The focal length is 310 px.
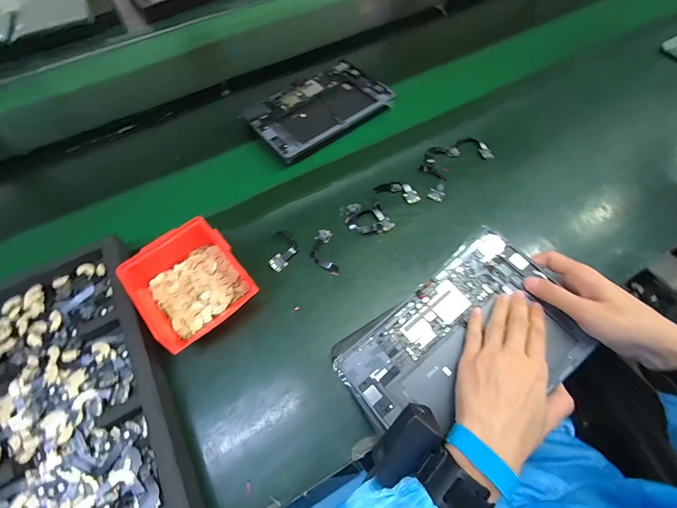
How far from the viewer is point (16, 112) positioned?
32.81 inches

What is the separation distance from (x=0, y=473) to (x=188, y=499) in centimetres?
21.0

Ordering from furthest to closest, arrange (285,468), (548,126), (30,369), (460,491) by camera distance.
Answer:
(548,126) > (30,369) > (285,468) > (460,491)

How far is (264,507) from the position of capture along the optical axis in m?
0.325

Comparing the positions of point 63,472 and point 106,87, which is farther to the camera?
point 106,87

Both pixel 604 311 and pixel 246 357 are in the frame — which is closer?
pixel 604 311

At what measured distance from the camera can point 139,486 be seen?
1.064 ft

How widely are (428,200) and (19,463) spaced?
597 mm

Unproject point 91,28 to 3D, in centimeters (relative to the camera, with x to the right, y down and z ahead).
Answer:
(-68.1, -62.0, 86.0)

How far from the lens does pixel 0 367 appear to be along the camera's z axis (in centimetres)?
37.7

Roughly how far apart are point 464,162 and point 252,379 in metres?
0.472

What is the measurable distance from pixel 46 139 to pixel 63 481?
98.6 cm

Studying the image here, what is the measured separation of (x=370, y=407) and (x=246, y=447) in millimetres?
147

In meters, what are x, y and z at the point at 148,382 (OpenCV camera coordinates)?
(-0.215, 0.145, 0.354)

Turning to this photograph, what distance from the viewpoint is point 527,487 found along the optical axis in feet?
1.239

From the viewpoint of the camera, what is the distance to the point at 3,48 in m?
0.765

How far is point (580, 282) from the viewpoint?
0.340 meters

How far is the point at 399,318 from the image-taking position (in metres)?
0.373

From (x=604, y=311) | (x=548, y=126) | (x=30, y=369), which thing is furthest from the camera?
(x=548, y=126)

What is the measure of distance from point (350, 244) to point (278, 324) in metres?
0.154

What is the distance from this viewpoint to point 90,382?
373mm

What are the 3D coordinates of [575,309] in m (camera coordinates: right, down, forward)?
(0.246, 0.058, 0.325)

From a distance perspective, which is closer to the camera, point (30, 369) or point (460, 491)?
point (460, 491)
